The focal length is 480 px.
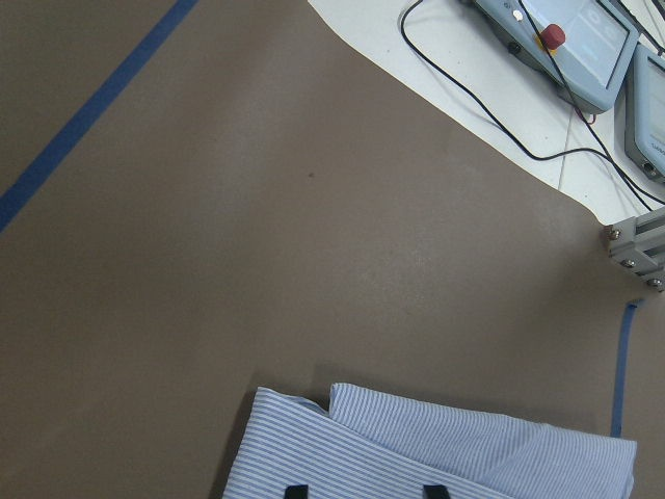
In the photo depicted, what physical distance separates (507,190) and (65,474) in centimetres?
33.4

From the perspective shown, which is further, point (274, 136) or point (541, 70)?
point (541, 70)

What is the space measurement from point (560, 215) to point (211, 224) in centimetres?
28.1

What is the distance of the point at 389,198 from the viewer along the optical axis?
1.063 feet

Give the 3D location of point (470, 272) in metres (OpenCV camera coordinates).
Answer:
(0.094, 0.014, 0.333)

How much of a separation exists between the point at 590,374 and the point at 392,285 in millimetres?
172

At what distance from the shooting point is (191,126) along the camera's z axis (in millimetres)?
278

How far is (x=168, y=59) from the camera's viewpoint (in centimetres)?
28.5

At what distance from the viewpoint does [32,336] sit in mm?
212

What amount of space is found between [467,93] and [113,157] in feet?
1.425

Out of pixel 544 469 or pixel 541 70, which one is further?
pixel 541 70

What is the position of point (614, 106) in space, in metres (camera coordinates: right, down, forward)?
(0.403, -0.209, 0.689)

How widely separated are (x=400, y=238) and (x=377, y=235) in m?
0.017

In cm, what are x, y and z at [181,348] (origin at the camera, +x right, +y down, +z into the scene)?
(-7.4, 4.7, 23.7)

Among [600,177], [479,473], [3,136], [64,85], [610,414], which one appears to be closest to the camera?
[3,136]

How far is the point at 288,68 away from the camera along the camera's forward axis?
0.322 m

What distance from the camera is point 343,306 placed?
0.282m

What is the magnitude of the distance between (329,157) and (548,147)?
1.298ft

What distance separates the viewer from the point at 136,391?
222 mm

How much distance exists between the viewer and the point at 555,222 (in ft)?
1.268

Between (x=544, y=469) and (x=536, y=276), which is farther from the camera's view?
(x=536, y=276)

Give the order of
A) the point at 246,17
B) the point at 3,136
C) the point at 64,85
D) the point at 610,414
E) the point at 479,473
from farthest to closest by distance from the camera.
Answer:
the point at 610,414, the point at 246,17, the point at 479,473, the point at 64,85, the point at 3,136

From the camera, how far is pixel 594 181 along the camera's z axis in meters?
0.614
